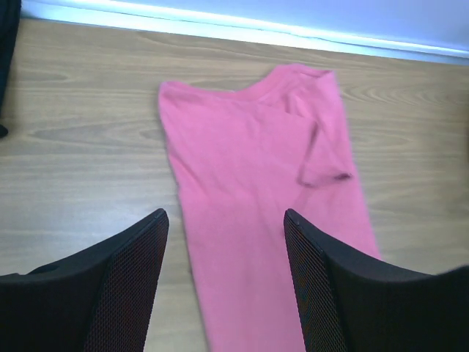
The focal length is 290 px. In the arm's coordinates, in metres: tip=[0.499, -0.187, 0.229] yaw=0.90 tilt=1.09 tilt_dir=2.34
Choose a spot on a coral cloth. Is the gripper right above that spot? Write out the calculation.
Coral cloth: pixel (259, 150)
Where the gripper would land: (191, 227)
Offset right in the picture ≈ 0.086 m
Offset up in the picture ≈ 0.100 m
Picture right, in the arm's axes = (cos(yaw), sin(yaw)) = (cos(0.90), sin(0.90)) = (0.622, 0.783)
Picture up, in the arm's axes = (-sin(yaw), cos(yaw)) = (-0.783, 0.622)
Move = offset right × picture right + offset up × picture up = 0.086 × (0.622, 0.783) + 0.100 × (-0.783, 0.622) = (-0.025, 0.130) m
New position = tip + move = (0.499, -0.187) + (-0.025, 0.130) = (0.474, -0.057) m
Distance to move = √((-0.025)² + 0.130²) = 0.132 m
Lined up (within 0.02 m)? 0.132 ≥ 0.02, so no
